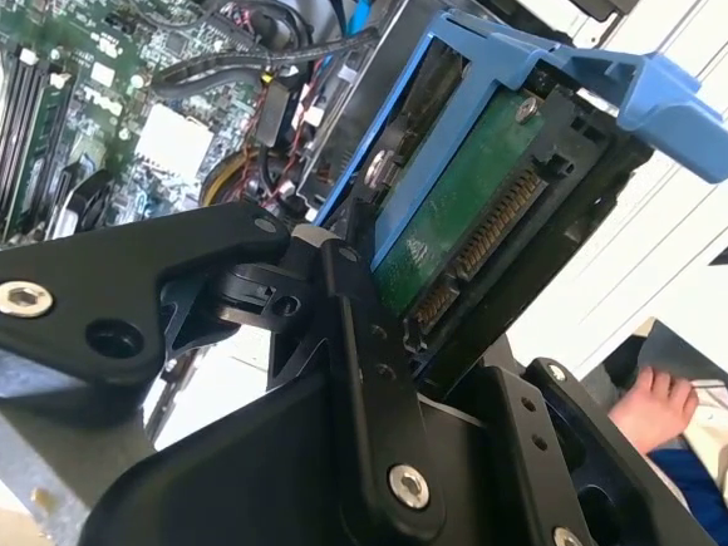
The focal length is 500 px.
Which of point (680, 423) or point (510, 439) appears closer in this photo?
point (510, 439)

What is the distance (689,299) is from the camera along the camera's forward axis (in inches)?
22.04

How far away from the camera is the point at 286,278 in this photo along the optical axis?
0.352 feet

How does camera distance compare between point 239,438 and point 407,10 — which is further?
point 407,10

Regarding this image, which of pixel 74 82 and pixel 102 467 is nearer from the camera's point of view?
pixel 102 467

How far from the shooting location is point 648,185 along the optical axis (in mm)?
399

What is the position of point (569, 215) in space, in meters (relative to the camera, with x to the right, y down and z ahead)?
(0.039, -0.011, 0.093)

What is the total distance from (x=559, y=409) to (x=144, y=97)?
13.49 inches

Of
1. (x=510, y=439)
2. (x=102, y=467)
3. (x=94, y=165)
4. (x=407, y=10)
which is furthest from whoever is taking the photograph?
(x=94, y=165)

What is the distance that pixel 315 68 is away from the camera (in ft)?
0.91

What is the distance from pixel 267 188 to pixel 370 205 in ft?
0.55

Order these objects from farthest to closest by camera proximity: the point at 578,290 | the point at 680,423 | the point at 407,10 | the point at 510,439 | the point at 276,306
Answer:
1. the point at 680,423
2. the point at 578,290
3. the point at 407,10
4. the point at 276,306
5. the point at 510,439

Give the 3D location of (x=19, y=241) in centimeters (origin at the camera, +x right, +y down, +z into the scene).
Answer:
(-27.3, -2.5, 39.5)

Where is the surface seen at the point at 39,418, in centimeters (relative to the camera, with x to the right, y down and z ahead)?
(-4.1, 1.9, 6.4)

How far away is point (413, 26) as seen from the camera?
0.674 feet

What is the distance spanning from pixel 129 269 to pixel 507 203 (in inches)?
2.79

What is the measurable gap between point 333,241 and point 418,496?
70mm

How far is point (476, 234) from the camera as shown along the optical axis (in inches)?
4.14

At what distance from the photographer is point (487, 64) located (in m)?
0.12

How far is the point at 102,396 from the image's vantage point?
64 millimetres

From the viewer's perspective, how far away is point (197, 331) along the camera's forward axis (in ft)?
0.35

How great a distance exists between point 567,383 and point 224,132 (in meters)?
0.31

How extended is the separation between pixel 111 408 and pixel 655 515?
93 millimetres
